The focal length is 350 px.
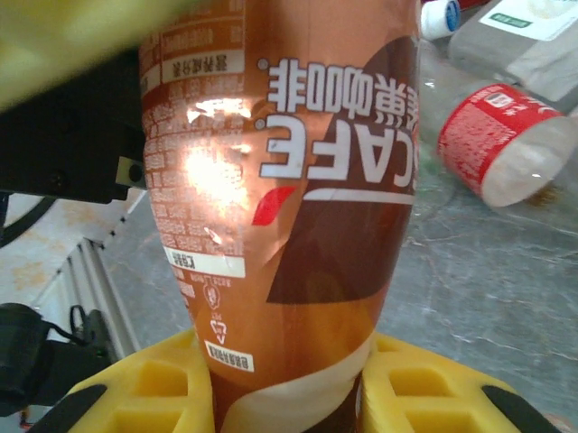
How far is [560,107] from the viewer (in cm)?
23.2

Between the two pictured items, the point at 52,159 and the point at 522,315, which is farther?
the point at 522,315

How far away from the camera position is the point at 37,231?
23.41 inches

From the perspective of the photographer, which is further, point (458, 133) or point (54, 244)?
point (54, 244)

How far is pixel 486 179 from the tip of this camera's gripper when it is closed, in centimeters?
16.3

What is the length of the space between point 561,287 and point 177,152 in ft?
0.730

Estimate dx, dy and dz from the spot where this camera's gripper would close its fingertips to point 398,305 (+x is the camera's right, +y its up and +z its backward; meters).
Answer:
(0.073, -0.028, -0.150)

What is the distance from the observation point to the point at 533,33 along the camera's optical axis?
22.2 centimetres

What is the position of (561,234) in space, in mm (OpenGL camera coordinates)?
(159, -12, -207)

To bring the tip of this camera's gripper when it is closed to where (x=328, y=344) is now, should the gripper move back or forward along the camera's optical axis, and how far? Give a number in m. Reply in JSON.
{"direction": "back", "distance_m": 0.032}

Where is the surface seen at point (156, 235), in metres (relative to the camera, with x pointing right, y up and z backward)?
(-0.188, -0.031, -0.488)

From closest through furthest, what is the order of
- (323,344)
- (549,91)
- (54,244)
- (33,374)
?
1. (323,344)
2. (549,91)
3. (33,374)
4. (54,244)

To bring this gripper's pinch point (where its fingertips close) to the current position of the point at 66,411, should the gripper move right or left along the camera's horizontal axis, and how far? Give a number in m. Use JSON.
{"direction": "left", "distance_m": 0.037}

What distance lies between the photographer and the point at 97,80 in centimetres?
9.5

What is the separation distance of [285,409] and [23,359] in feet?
1.217

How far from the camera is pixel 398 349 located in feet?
0.256

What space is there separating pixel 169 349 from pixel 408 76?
0.243 ft

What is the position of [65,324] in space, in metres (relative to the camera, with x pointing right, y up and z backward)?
(-0.334, -0.163, -0.514)

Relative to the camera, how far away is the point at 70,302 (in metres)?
0.537

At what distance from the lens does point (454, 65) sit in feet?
0.829

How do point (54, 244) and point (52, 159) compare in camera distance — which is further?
point (54, 244)

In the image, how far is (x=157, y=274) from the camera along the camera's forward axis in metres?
0.439

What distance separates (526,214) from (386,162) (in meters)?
0.210

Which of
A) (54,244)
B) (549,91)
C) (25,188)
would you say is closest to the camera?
(25,188)

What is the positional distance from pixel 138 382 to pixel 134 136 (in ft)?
0.279

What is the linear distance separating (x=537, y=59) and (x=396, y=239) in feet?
0.714

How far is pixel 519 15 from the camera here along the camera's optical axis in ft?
0.774
